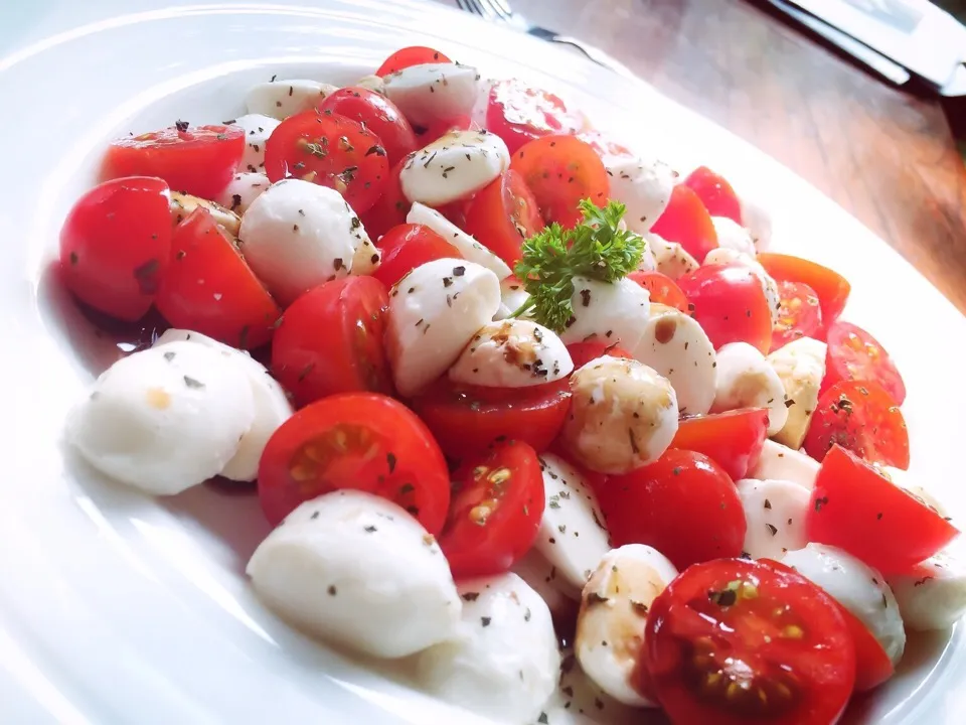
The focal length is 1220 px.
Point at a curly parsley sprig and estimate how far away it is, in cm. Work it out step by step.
Pixel: (575, 261)
Opposite edges: (511, 315), (625, 209)
Apparent size = √((625 - 511)² + (315 - 209)²) = 156 px
Physical size ≈ 2.7 cm
Depth = focal length · physical size / apparent size = 1220 · 2.7 / 156 = 21.1 cm
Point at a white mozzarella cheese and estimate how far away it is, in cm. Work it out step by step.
Pixel: (358, 575)
Opposite edges: (264, 541), (459, 613)
Apparent size = √((459 - 264)² + (613 - 541)²) = 208 px
Physical size ≈ 2.8 cm
Depth = focal length · physical size / apparent size = 1220 · 2.8 / 208 = 16.4 cm
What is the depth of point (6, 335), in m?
0.173
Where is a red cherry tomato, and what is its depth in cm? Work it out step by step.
Pixel: (355, 457)
Opposite edges: (263, 453), (444, 463)
Apparent size = √((444 - 263)² + (463 - 453)²) = 181 px
Physical size ≈ 2.6 cm
Depth = focal length · physical size / apparent size = 1220 · 2.6 / 181 = 17.5 cm
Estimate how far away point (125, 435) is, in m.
0.163
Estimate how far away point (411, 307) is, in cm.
19.1
